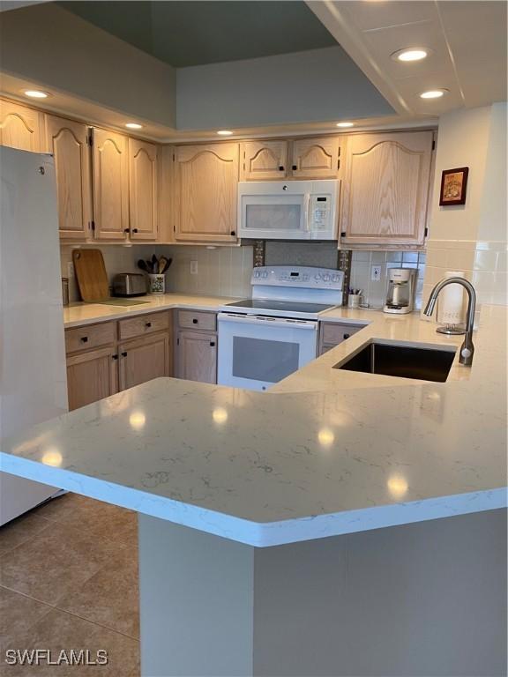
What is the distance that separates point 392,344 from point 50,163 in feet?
6.04

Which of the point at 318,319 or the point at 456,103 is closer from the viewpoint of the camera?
the point at 456,103

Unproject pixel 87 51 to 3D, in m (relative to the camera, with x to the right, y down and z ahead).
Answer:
(-0.93, -1.61, 2.74)

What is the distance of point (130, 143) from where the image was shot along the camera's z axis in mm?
3434

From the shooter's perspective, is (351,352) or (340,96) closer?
(351,352)

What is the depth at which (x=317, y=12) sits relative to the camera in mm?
1487

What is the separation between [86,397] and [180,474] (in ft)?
7.57

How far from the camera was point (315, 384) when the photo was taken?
5.09 ft

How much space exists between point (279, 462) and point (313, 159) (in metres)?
2.89

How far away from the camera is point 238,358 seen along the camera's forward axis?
346cm

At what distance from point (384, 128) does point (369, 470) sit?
2.86m

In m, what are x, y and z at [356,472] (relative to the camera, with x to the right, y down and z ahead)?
(0.16, 0.21, 0.77)

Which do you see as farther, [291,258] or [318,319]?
[291,258]

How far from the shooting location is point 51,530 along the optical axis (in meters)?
2.32

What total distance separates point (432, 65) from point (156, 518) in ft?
6.47

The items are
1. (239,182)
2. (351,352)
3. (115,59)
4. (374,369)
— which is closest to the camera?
(351,352)

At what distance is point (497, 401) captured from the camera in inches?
45.3

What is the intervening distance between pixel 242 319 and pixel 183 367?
659 millimetres

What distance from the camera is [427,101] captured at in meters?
2.54

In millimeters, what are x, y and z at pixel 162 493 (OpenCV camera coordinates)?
(-132, 223, 703)

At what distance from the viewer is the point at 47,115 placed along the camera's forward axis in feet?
9.07

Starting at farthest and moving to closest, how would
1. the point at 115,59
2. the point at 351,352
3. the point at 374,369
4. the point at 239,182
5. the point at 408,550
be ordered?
the point at 239,182
the point at 115,59
the point at 374,369
the point at 351,352
the point at 408,550

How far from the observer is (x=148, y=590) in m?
1.01
